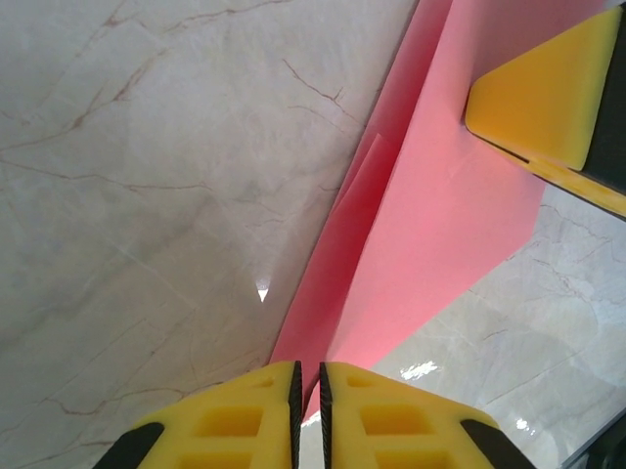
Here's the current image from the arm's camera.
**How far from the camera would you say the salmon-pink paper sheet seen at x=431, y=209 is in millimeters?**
123

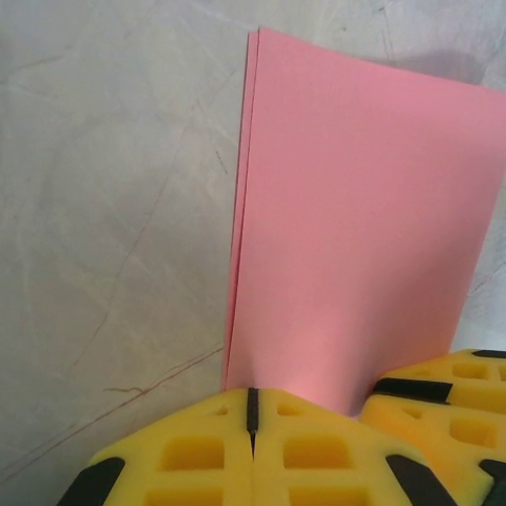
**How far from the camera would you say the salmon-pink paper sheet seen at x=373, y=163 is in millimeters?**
99

